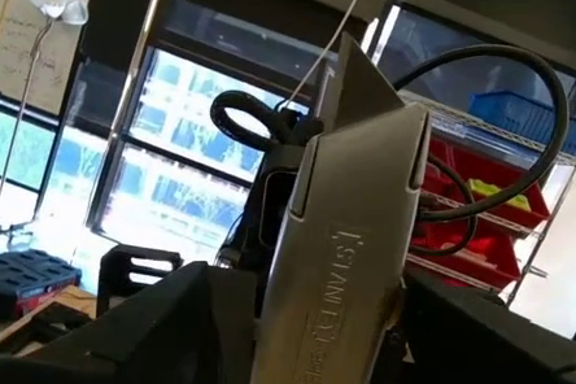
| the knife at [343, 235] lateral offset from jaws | 0.9cm to the right. |
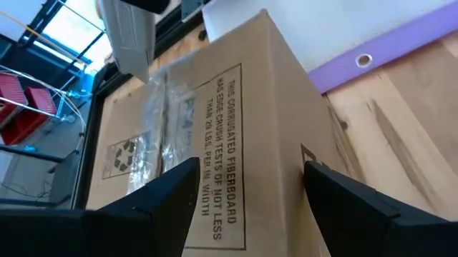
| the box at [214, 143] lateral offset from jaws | 1.9cm to the left. |
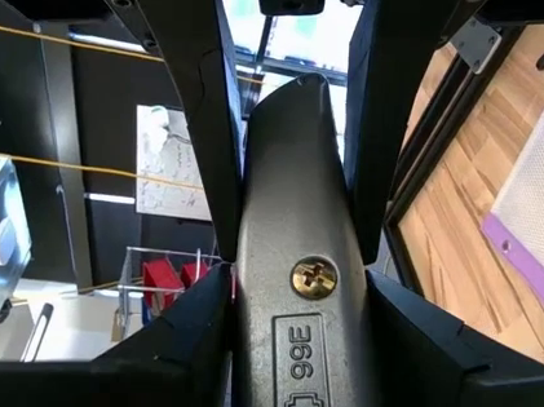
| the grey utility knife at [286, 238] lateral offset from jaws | 0.4cm to the left. |
